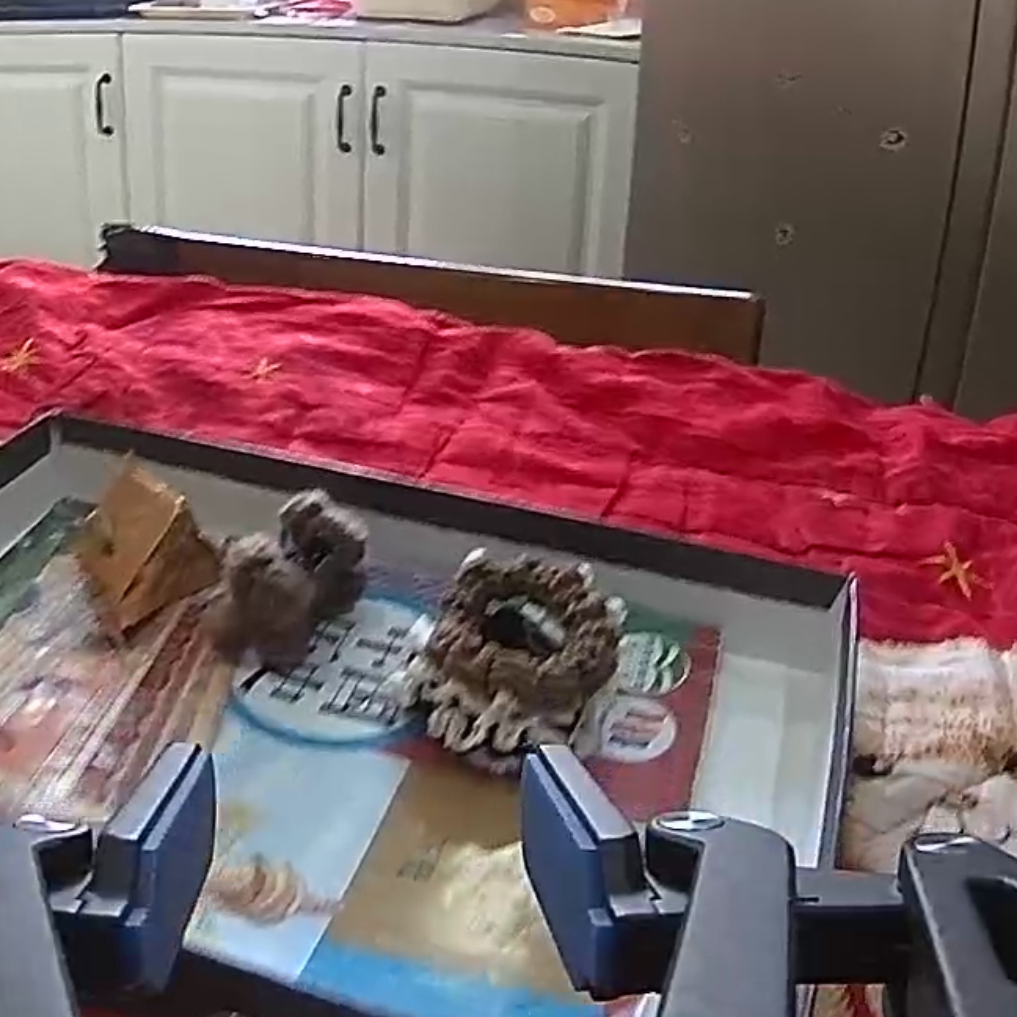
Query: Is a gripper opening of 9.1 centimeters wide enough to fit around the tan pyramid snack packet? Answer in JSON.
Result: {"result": true}
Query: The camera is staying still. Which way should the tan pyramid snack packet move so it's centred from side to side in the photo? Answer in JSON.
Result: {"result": "right"}
